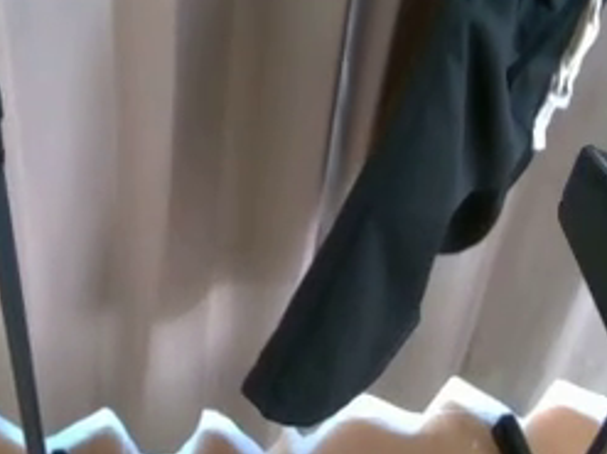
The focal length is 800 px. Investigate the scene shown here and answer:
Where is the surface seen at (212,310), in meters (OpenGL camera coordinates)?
(-0.139, -0.125, -1.204)

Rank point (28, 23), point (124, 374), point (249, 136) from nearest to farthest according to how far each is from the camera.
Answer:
1. point (28, 23)
2. point (249, 136)
3. point (124, 374)

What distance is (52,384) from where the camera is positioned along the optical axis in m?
1.254

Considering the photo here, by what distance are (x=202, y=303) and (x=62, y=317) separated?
20.7 cm

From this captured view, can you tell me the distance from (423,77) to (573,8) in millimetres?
207

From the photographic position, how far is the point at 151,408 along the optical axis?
48.07 inches

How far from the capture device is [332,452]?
1402 millimetres

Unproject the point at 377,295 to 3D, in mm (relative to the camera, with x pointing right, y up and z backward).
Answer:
(50, -49, -582)

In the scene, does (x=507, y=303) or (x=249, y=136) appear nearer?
(x=249, y=136)

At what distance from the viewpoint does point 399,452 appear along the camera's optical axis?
4.648 feet

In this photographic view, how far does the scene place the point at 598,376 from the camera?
1.482 m

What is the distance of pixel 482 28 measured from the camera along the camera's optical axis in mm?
476

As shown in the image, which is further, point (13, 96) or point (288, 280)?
point (288, 280)

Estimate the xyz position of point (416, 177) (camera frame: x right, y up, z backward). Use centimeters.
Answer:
(6.9, 3.1, -51.4)

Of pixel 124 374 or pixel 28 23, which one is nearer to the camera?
pixel 28 23

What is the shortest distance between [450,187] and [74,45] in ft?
1.625

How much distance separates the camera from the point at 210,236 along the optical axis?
1.098m

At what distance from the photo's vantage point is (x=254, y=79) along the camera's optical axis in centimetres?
94.6

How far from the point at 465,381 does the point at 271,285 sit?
52.8cm

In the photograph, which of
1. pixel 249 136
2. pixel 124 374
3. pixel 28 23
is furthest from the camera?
pixel 124 374

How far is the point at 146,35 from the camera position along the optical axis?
2.743 feet

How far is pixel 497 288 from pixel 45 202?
726 millimetres

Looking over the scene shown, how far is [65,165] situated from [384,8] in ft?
1.379
